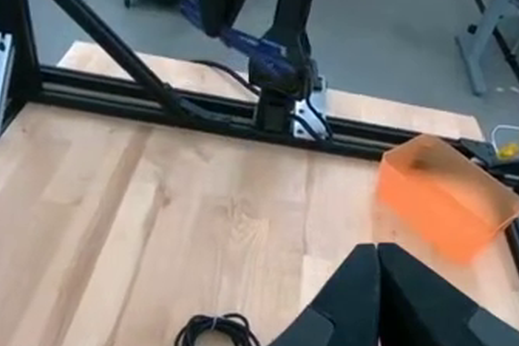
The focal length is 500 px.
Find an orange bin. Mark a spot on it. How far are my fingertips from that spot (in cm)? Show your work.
Where the fingertips would meet: pixel (374, 261), depth ≈ 10.9 cm
Orange bin: pixel (427, 169), depth ≈ 77.8 cm
Ahead = object depth - fingertip depth = 77.8 - 10.9 = 66.9 cm
Right of the fingertips ≈ 14.7 cm
Down from the fingertips ≈ -2.9 cm
Total distance = √(ahead² + right² + down²) = √(66.9² + 14.7² + (-2.9)²) = 68.6 cm
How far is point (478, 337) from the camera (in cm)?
6.4
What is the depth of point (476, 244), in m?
0.648
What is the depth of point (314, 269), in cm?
61.7
